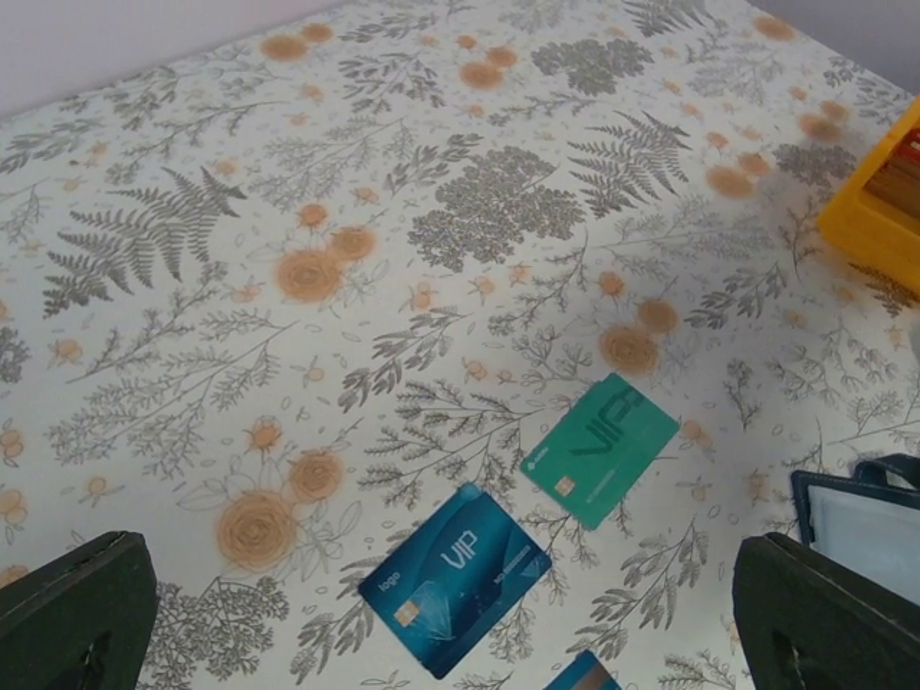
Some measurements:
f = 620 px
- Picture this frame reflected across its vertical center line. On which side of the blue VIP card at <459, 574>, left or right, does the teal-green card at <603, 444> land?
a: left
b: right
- a
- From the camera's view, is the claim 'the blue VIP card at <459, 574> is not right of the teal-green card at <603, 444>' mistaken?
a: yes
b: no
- b
